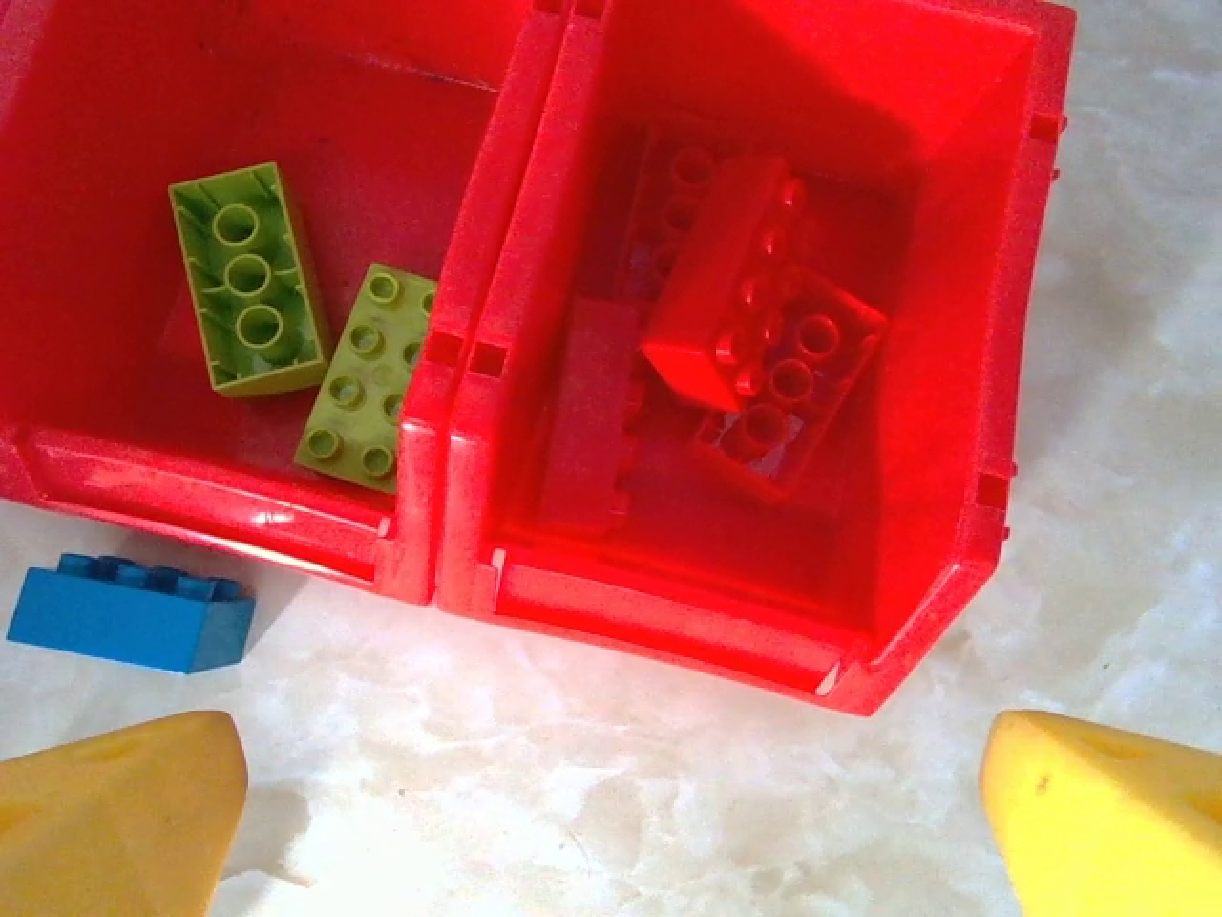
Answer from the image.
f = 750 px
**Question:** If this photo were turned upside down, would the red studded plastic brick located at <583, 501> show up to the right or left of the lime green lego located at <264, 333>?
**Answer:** Left

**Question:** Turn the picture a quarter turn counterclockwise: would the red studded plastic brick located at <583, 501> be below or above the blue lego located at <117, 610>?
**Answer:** Above

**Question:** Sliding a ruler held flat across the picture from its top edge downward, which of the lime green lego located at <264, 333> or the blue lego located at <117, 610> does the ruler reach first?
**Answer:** The lime green lego

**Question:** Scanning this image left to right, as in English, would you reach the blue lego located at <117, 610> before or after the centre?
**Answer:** Before

